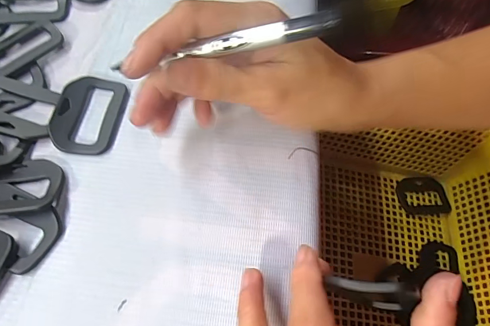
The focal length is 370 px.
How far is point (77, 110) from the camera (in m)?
0.249
